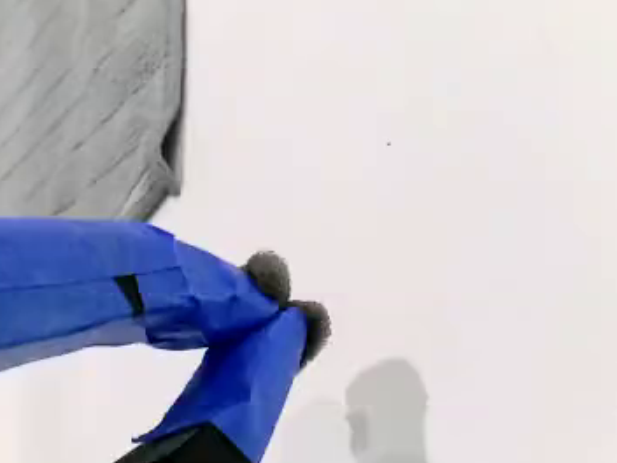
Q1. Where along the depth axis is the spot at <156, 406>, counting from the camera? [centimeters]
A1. 21.1 centimeters.

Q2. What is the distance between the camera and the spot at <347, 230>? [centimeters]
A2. 16.8 centimeters.

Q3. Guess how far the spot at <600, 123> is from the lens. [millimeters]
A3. 127 millimeters.

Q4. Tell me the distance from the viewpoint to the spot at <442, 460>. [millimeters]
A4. 132 millimeters.

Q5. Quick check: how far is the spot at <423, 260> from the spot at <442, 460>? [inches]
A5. 1.5 inches.

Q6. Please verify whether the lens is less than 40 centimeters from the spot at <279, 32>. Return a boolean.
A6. True

